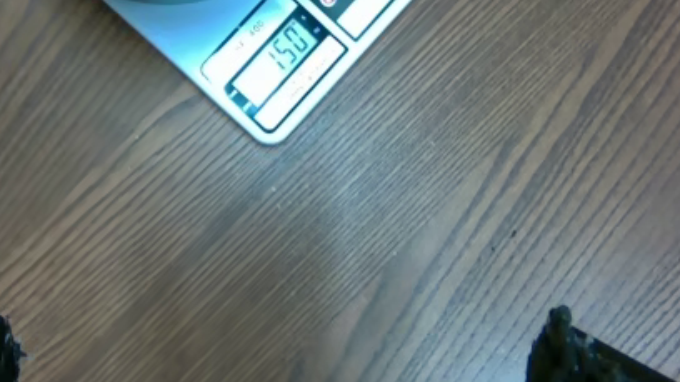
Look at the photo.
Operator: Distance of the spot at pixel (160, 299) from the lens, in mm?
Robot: approx. 313 mm
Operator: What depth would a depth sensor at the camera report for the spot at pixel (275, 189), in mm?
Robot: approx. 321 mm
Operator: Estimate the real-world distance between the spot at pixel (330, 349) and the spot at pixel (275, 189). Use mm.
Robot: approx. 98 mm
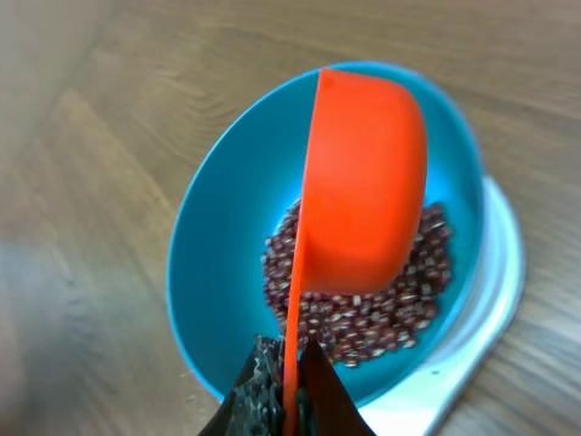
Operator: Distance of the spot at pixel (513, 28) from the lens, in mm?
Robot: approx. 265 mm
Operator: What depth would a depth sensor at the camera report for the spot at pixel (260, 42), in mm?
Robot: approx. 441 mm
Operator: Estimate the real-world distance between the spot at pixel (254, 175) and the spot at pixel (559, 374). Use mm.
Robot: approx. 195 mm
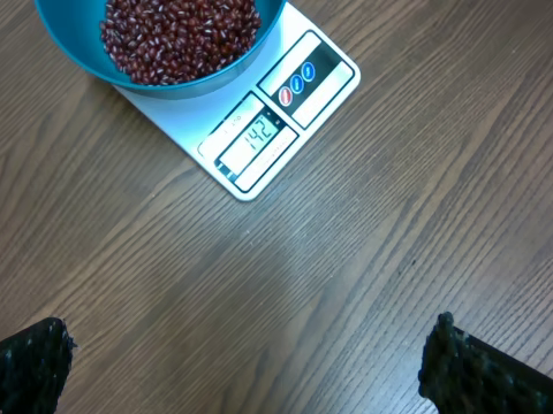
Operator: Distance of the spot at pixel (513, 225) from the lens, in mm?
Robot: approx. 334 mm
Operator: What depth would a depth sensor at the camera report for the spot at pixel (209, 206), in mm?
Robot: approx. 322 mm
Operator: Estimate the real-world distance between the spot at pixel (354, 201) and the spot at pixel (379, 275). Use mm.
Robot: approx. 66 mm
